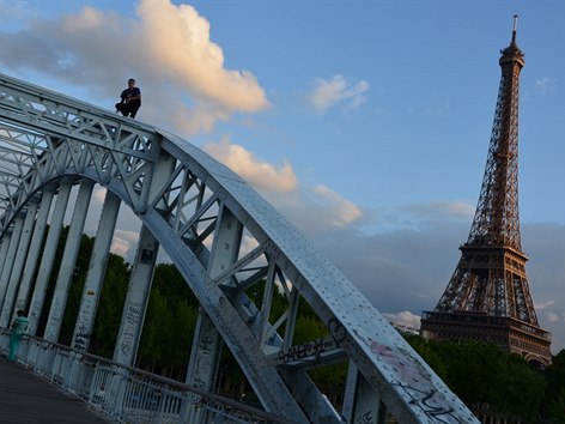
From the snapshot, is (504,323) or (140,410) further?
(504,323)

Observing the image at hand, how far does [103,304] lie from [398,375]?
3732cm

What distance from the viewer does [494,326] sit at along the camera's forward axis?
71.6 m

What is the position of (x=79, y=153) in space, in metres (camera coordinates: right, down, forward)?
(-5.36, -1.53, 16.79)

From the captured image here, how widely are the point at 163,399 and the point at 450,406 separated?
3331 mm

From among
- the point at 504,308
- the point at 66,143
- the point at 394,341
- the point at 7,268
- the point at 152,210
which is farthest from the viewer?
the point at 504,308

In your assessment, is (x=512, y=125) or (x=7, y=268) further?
(x=512, y=125)

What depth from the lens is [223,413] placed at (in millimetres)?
6080

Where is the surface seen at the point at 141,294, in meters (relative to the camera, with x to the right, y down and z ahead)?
(-2.53, 1.47, 11.46)

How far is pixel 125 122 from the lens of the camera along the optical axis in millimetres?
12825

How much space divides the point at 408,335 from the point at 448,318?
1355cm

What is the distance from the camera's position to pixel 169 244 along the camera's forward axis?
10436 millimetres

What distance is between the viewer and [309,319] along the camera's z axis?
157 feet

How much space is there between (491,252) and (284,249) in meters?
70.8

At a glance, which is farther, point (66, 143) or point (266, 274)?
point (66, 143)

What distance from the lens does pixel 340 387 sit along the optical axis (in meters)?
47.8

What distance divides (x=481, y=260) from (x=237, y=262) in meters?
70.4

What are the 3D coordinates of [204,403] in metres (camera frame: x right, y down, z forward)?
(-0.80, 1.95, 6.53)

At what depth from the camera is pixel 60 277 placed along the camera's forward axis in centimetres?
1487

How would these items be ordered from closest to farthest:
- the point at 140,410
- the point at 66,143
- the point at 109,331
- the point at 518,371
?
the point at 140,410, the point at 66,143, the point at 109,331, the point at 518,371

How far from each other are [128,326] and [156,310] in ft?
106

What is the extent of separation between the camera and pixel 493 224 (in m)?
76.7

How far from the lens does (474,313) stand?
7167 centimetres
